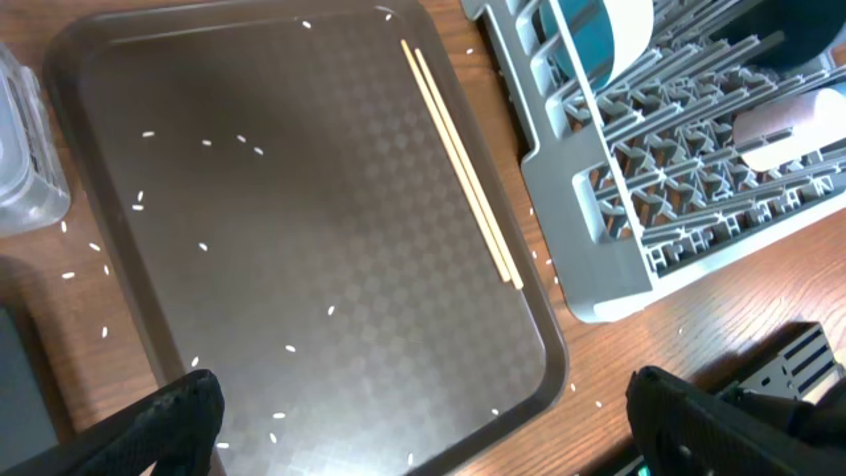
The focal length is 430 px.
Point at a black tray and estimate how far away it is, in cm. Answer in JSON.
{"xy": [333, 224], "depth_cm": 34.4}
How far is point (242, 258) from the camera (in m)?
0.32
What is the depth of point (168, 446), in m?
0.08
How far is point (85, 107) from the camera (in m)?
0.30
